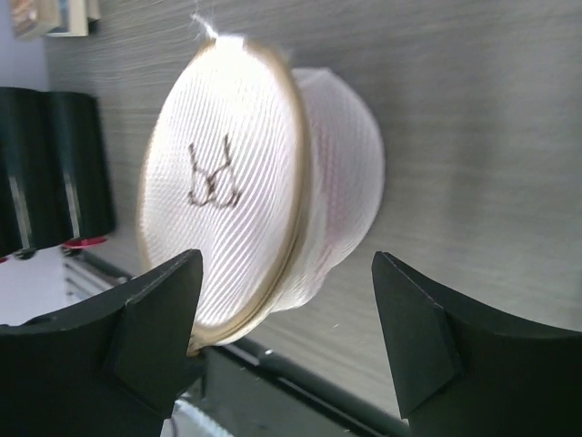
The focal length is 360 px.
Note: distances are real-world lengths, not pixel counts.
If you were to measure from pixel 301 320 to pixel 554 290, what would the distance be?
0.635 feet

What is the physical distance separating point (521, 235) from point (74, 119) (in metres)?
0.493

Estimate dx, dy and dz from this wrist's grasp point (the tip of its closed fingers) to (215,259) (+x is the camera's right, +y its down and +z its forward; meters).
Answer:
(-0.038, 0.004, 0.040)

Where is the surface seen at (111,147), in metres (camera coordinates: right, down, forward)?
(-0.243, -0.095, 0.474)

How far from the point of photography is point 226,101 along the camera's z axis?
0.186 m

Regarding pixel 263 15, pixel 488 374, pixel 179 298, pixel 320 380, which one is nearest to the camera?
pixel 488 374

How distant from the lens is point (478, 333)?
6.6 centimetres

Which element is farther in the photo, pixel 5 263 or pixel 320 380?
pixel 5 263

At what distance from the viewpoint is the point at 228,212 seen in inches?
7.48

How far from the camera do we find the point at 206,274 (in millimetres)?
192

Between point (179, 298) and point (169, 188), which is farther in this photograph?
point (169, 188)

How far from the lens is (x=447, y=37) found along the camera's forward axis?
209mm

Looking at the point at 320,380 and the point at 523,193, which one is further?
the point at 320,380

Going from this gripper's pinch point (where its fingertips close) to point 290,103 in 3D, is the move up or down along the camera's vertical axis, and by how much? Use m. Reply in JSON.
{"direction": "up", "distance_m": 0.069}

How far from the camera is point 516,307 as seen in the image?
0.213 meters

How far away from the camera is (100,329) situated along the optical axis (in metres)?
0.072

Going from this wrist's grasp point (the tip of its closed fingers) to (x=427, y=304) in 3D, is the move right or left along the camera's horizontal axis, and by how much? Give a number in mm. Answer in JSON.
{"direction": "right", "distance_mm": 37}

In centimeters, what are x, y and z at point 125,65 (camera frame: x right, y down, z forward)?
(-19.8, -18.2, 41.9)

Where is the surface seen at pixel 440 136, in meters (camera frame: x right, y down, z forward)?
(0.093, -0.051, 0.222)

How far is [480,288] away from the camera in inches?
8.82

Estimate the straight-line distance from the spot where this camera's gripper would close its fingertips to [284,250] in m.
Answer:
0.010

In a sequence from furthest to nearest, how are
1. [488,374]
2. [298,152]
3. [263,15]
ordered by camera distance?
1. [263,15]
2. [298,152]
3. [488,374]

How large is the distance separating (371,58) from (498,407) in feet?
0.744

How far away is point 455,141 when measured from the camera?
0.713 ft

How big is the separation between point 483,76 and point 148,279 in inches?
8.10

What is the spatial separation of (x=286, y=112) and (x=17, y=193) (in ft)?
1.332

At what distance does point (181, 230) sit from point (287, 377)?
0.731 feet
